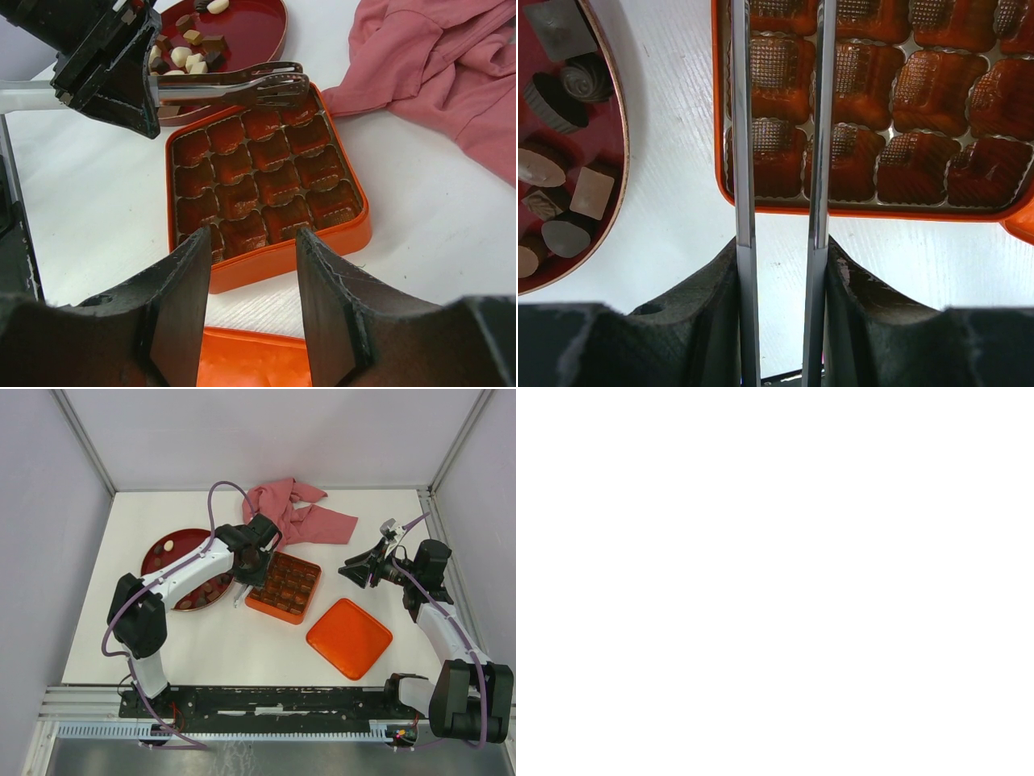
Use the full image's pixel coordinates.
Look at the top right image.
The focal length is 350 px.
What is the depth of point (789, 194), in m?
0.198
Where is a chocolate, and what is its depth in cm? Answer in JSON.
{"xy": [531, 167], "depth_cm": 21.4}
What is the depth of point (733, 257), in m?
0.109
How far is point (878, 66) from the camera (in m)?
0.177
